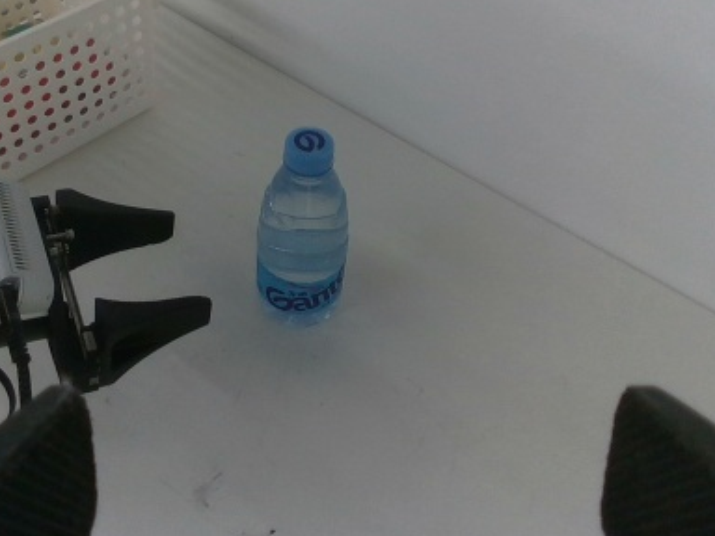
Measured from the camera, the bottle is 550 millimeters away.
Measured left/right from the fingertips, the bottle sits 7 millimeters left.
